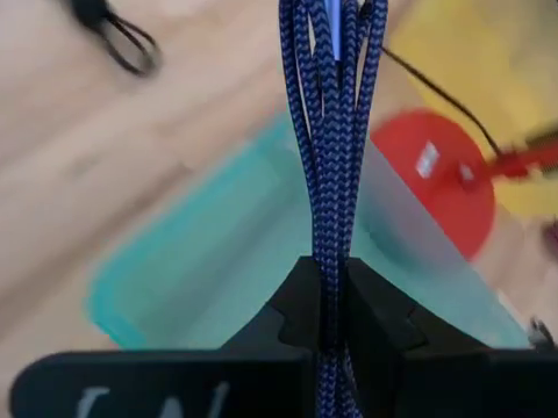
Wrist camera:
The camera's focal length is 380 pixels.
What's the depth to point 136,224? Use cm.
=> 24.5
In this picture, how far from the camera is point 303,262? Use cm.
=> 10.1
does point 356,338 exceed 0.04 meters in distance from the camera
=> Yes
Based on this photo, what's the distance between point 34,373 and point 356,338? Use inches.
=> 2.5
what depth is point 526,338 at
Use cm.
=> 37.3
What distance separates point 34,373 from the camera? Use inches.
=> 1.4
